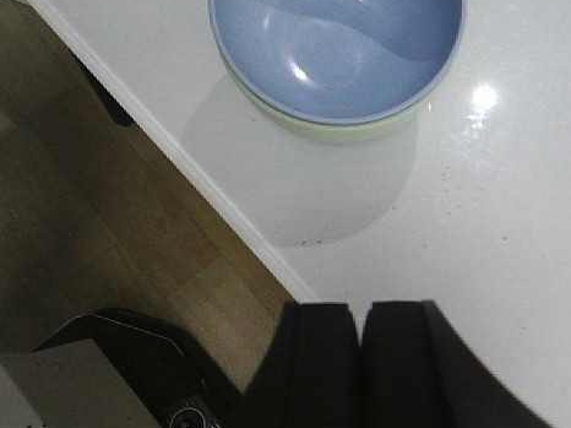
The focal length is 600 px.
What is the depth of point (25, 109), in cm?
121.4
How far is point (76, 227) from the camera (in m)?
1.129
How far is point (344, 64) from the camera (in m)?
0.369
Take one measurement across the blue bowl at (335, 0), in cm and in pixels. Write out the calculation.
Actual size ≈ 13.3 cm
Opposite edges: (211, 15), (461, 15)
Apparent size = 461 − 211 = 250 px
